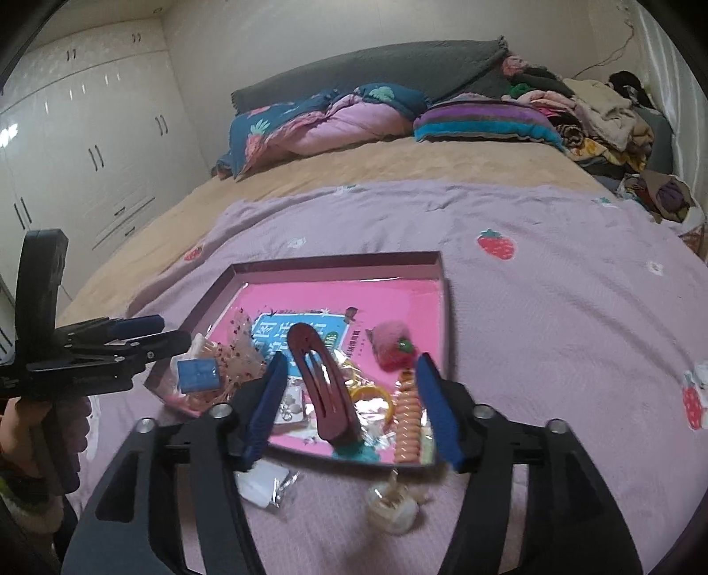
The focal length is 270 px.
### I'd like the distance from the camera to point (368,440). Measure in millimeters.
around 186mm

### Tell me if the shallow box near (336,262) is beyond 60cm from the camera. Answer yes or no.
no

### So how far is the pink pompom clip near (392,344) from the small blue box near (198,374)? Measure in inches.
around 7.1in

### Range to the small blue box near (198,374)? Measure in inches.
around 8.6in

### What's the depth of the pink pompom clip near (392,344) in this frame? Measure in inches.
around 8.6in

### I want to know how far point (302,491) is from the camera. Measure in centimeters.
around 16.0cm

